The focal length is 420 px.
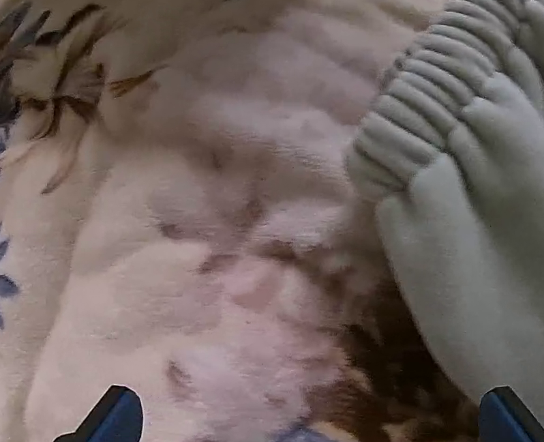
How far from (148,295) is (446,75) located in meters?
0.144

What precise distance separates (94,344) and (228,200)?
0.291ft

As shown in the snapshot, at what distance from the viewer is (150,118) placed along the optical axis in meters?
0.205

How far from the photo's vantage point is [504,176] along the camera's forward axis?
11.0 cm

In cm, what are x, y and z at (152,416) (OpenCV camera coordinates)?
(-5.0, 7.7, 14.9)

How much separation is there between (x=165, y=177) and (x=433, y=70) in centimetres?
12.8

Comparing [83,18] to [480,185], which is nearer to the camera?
[480,185]

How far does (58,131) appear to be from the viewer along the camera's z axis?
218mm

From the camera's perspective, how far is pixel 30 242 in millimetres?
194

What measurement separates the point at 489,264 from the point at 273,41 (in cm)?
16.0

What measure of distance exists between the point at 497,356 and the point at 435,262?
0.035 meters

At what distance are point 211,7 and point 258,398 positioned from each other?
21.8 cm

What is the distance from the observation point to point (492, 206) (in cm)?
11.3

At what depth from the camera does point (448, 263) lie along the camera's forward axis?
0.113 m

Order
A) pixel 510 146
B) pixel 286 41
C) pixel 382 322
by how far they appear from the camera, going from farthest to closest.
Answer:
pixel 286 41 > pixel 382 322 > pixel 510 146

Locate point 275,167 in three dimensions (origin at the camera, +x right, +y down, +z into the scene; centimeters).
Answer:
(0.2, -2.4, 18.3)

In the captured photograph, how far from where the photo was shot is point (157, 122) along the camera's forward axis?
0.666ft

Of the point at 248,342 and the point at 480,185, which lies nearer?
the point at 480,185

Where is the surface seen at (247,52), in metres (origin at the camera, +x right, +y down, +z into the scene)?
(-0.014, -0.090, 0.208)

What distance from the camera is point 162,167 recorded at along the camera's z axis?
19.5 centimetres

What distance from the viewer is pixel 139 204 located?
0.624 ft

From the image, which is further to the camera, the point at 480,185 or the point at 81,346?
the point at 81,346

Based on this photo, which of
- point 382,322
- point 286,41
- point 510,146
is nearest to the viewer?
point 510,146
